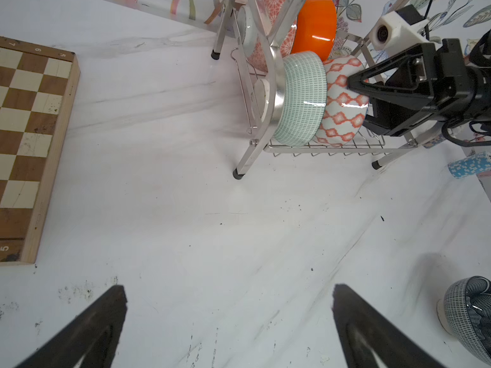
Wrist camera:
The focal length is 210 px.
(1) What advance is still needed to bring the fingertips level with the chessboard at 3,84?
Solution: Roughly 19.1cm.
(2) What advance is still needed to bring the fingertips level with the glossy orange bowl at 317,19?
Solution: Roughly 29.3cm.
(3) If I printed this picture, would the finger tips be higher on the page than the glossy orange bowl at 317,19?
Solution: No.
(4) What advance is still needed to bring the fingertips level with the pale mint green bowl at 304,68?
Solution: Roughly 19.9cm.
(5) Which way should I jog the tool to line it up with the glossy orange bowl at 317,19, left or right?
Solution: Right.
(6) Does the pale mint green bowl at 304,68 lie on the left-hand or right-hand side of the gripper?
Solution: Right.
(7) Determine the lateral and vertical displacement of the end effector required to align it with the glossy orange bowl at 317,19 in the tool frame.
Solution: 12.0cm right, then 13.6cm up.
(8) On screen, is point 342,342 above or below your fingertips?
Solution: Below.
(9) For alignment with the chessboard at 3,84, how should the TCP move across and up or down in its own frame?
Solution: 25.0cm left, then 6.7cm up.
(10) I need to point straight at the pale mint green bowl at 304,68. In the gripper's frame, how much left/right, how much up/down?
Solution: 8.2cm right, then 8.2cm up.
